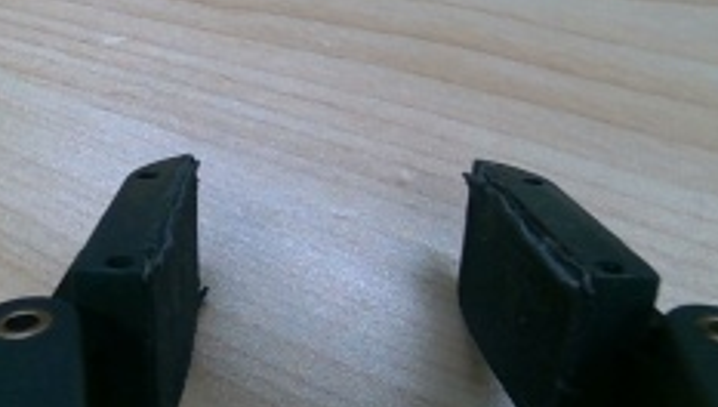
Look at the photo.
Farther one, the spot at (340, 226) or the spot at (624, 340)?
the spot at (340, 226)
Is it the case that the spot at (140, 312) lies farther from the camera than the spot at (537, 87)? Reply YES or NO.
NO
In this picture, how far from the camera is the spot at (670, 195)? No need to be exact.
127 mm
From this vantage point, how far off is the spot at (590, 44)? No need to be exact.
143 mm
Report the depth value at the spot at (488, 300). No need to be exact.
89 mm
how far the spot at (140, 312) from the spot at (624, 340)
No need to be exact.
49 mm
